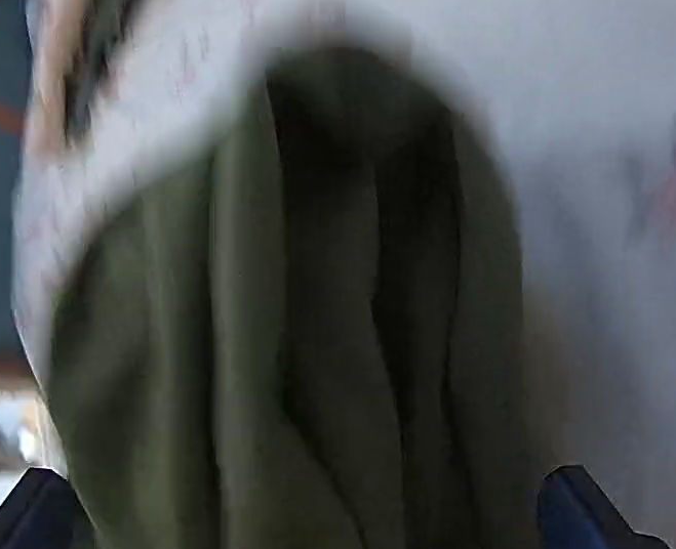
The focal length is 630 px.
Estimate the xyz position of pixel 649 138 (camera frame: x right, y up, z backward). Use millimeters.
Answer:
(72, 32, -133)

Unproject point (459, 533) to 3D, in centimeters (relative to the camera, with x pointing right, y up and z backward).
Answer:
(2.5, -5.2, -11.9)

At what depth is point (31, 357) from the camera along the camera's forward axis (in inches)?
22.47

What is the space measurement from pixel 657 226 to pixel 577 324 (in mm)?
31

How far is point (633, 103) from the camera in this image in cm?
13.6

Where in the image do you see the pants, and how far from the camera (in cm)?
(329, 400), 10.4 cm

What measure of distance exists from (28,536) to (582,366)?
124 millimetres

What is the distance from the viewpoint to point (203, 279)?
0.107 m

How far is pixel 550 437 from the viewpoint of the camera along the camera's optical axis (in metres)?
0.147

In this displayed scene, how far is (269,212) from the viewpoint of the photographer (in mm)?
101

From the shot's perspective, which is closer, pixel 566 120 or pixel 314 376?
pixel 314 376

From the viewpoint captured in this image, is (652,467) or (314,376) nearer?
(314,376)

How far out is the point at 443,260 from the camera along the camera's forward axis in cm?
12.2

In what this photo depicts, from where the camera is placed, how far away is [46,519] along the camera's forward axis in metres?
0.095

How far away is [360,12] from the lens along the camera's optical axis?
230mm

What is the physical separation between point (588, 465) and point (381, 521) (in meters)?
0.063

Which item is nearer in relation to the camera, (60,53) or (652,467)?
(652,467)
